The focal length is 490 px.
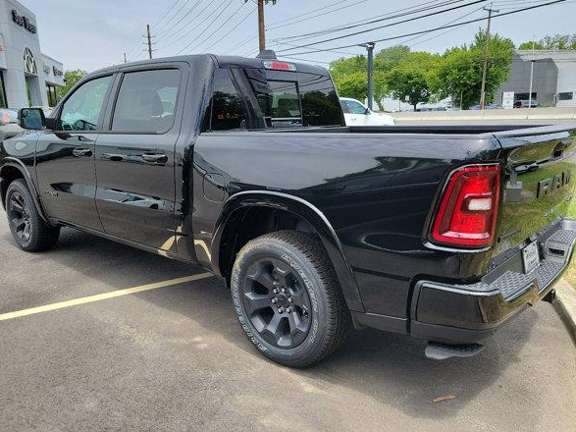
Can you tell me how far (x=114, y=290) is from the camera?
4.33 meters

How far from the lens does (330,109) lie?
4429 mm

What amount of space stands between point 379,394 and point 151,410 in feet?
4.04

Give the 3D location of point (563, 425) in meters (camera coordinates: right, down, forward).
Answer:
(1.37, 1.04, 2.47)

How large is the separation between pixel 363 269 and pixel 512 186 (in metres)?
0.80

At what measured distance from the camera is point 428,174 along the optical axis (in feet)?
7.24

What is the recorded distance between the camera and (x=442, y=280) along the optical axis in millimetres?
2253

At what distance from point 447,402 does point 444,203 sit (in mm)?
1184

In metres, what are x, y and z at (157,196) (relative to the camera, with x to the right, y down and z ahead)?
(-0.93, -0.14, 3.53)

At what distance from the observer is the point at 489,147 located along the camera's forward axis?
212cm

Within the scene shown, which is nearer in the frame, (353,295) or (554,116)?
(353,295)

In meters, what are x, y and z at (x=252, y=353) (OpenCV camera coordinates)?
(-0.23, 0.89, 3.20)

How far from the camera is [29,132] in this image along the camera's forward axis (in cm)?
503

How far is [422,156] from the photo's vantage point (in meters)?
2.23

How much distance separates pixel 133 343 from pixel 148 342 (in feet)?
0.32

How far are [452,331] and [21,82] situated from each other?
1445 inches

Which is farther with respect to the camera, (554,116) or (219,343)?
(554,116)

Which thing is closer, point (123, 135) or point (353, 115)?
point (123, 135)

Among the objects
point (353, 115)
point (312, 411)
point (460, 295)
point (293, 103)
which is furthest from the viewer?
point (353, 115)

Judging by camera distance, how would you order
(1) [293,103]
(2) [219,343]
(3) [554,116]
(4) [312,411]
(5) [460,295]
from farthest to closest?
(3) [554,116] → (1) [293,103] → (2) [219,343] → (4) [312,411] → (5) [460,295]

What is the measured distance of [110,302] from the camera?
405cm

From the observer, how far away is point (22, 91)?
107 feet

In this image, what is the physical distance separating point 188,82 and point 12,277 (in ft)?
9.01
